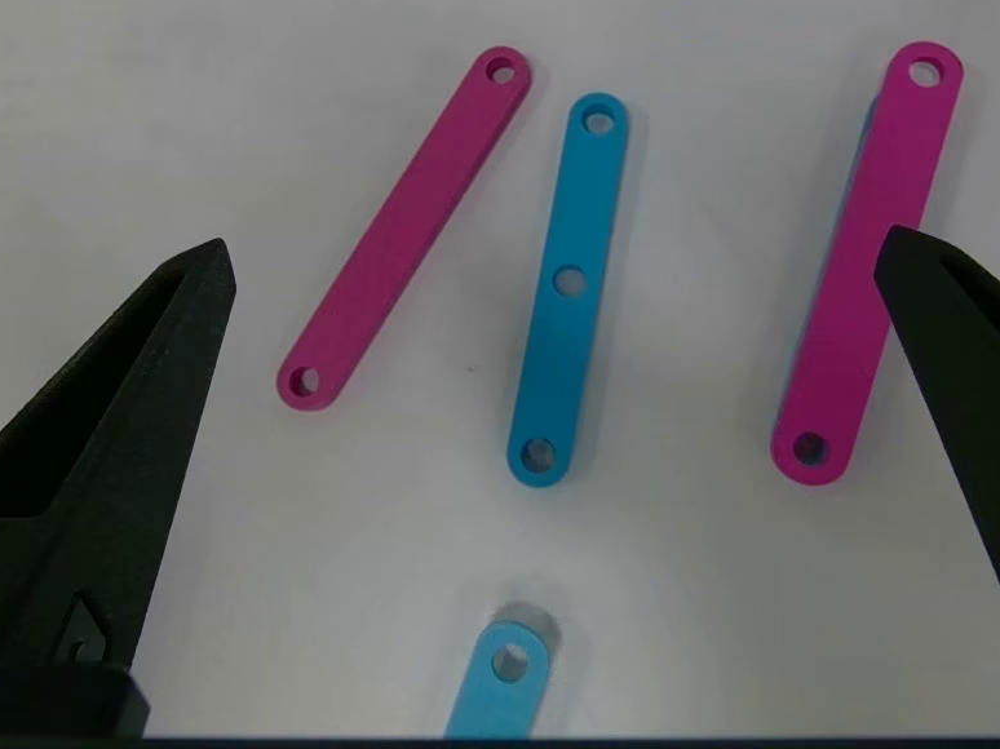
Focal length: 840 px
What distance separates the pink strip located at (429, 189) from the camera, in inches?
Maybe 10.0 in.
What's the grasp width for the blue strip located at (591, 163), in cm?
I'd say 1.8 cm.
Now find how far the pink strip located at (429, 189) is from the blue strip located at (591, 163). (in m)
Roughly 0.049 m.
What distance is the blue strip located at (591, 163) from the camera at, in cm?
The depth is 25.0 cm.
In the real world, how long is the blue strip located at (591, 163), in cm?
About 11.7 cm, I think.
